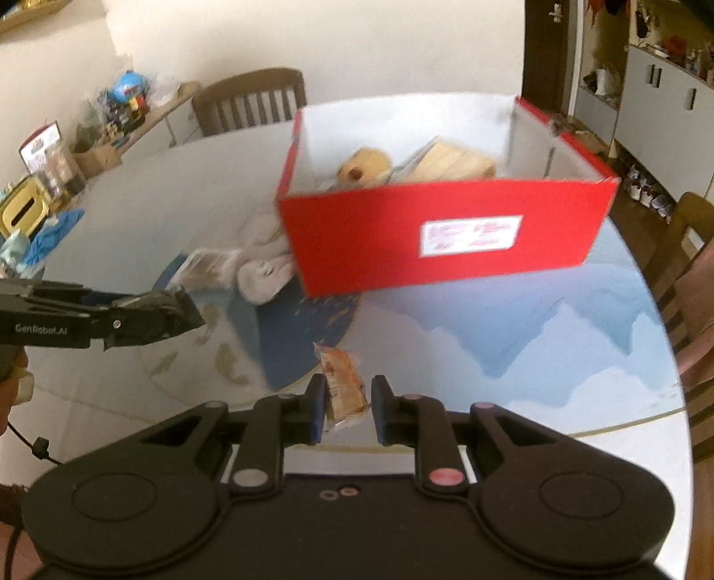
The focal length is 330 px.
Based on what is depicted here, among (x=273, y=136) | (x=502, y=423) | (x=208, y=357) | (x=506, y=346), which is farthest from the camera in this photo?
(x=273, y=136)

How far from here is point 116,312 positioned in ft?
0.569

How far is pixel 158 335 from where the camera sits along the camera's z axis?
0.201 meters

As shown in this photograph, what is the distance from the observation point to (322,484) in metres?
0.056

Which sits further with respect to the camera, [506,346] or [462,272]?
[462,272]

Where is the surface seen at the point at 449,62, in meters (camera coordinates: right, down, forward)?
(0.363, -0.886, 0.939)

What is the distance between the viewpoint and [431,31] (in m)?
0.846

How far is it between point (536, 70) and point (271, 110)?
2.366 m

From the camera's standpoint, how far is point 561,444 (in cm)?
6.0

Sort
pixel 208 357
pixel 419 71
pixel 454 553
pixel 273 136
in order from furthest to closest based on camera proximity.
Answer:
pixel 419 71, pixel 273 136, pixel 208 357, pixel 454 553

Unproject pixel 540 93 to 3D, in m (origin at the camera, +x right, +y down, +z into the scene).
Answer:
(1.639, -1.821, 2.082)

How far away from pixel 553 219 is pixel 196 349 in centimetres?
32.2

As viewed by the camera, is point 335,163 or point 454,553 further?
point 335,163

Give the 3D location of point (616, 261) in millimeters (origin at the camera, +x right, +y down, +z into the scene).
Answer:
(286, -47, 271)

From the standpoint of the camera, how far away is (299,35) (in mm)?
888

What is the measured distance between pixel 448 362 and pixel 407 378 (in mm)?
33

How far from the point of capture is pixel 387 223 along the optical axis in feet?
0.739

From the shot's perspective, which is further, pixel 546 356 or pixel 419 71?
pixel 419 71

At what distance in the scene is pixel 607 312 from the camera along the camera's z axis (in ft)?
0.783

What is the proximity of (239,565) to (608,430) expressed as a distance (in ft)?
0.849

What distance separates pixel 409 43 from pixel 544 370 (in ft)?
3.908

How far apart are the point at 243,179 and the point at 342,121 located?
18.6 centimetres

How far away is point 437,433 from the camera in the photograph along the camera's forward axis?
0.245 feet
